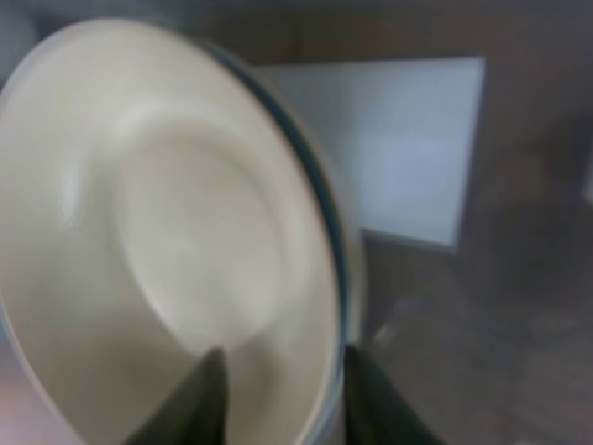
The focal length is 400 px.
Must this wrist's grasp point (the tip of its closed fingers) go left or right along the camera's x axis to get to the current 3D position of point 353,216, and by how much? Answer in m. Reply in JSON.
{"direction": "right", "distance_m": 0.032}

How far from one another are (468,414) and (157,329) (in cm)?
16.7

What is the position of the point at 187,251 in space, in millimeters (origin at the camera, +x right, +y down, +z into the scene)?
(-59, 16, 214)

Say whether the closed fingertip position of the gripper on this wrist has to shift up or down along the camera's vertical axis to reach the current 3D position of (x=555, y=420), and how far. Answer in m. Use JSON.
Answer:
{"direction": "down", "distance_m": 0.043}

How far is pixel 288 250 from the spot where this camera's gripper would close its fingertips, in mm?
89

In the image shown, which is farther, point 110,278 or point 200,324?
point 110,278

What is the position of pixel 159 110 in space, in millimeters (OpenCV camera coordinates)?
(-66, -54, 188)

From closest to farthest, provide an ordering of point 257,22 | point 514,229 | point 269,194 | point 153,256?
point 514,229
point 269,194
point 257,22
point 153,256

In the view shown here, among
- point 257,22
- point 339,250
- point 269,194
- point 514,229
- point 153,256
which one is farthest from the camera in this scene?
point 153,256

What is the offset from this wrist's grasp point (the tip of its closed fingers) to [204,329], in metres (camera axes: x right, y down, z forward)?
(-0.045, 0.024, 0.121)

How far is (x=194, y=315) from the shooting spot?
0.22 metres

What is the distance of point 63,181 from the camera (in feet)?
0.72

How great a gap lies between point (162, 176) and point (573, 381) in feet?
0.67

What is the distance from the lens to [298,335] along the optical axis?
17.9 cm

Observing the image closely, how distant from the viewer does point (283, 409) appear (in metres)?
0.17

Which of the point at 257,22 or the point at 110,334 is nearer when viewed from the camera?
the point at 257,22

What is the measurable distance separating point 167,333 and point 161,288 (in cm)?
2.6

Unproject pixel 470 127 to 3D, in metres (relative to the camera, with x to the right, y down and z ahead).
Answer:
(0.067, -0.037, 0.159)

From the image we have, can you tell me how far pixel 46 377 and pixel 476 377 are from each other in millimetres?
221

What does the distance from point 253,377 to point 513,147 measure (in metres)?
0.15

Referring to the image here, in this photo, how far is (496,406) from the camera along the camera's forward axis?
0.17m

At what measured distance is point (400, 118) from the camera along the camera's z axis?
0.560ft

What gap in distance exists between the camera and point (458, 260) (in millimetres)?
169

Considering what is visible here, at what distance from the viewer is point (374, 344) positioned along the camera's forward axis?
19.5 cm

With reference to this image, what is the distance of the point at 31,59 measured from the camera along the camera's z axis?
16.5 centimetres

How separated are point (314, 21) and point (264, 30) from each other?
0.091 ft

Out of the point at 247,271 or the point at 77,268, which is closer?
the point at 247,271
